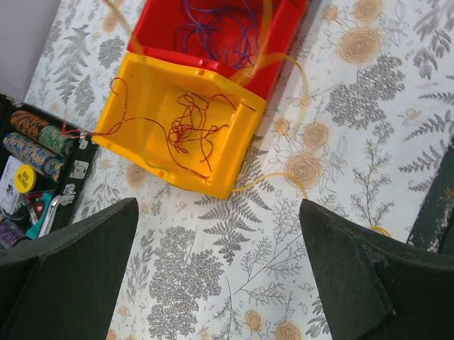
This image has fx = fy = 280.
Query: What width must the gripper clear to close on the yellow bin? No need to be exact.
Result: Around 119 mm
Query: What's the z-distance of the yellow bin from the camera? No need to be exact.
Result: Around 377 mm
